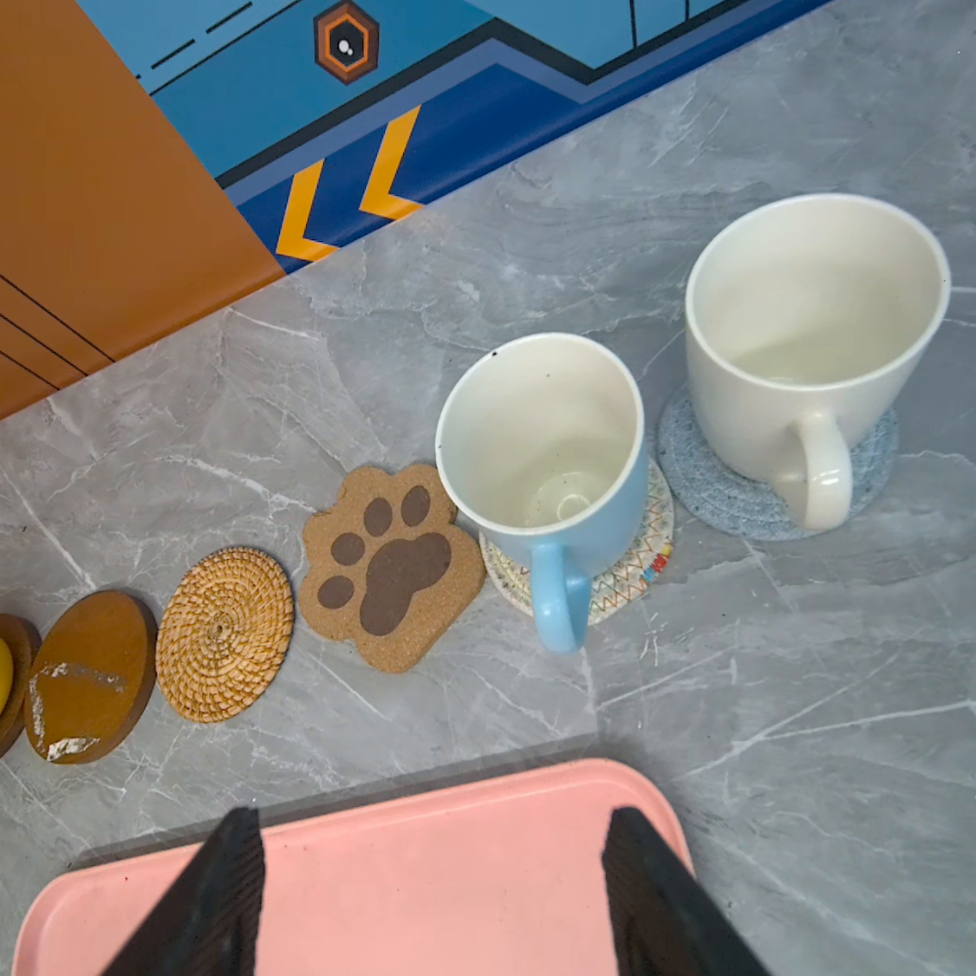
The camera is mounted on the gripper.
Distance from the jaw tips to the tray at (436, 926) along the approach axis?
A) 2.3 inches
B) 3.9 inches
B
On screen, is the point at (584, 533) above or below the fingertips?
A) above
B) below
A
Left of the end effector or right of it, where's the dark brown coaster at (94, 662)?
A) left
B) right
A
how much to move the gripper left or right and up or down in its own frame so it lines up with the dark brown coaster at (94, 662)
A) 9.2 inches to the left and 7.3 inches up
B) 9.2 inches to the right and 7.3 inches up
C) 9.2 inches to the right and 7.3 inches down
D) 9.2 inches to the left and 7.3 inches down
D
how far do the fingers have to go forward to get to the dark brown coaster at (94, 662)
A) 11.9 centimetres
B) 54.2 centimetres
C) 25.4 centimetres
C
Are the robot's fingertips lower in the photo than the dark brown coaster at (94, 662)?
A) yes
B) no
A
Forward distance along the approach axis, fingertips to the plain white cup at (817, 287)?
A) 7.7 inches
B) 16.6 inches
A
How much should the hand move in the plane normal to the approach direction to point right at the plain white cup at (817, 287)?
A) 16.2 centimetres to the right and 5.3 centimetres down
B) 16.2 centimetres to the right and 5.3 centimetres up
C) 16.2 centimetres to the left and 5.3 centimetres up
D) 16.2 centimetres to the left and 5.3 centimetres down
B
